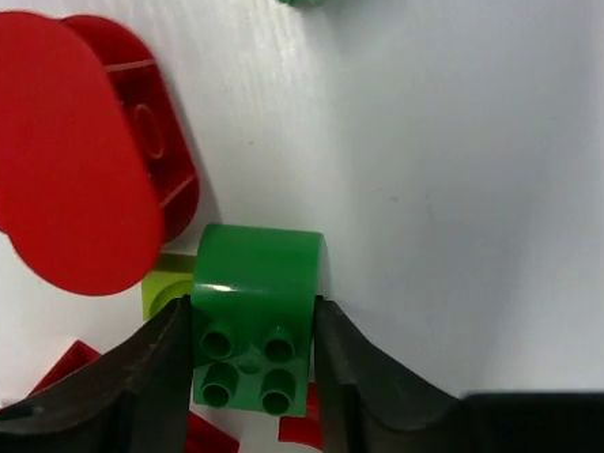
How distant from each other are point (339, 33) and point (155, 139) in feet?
0.165

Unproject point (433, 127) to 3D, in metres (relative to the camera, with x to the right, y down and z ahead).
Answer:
(0.032, -0.024, 0.133)

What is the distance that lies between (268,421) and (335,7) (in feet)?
0.400

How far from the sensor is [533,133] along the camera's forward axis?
0.132 metres

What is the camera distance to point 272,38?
130mm

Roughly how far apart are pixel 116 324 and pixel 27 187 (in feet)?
0.197

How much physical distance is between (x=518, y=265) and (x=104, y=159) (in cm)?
10.7

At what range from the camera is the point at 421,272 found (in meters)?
0.147

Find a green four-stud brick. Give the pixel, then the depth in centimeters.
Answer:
[253, 314], 13.2 centimeters

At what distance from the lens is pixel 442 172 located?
5.39 inches

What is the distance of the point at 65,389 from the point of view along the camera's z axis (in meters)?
0.083

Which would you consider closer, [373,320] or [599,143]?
[599,143]

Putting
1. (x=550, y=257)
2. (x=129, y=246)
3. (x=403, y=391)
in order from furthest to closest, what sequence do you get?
(x=550, y=257)
(x=129, y=246)
(x=403, y=391)

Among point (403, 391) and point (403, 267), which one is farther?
point (403, 267)

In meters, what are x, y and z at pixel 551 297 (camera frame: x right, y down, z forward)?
(0.067, 0.019, 0.146)

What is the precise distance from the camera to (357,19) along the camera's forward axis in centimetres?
12.7

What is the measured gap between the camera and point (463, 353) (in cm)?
15.4

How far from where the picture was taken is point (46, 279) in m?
0.122
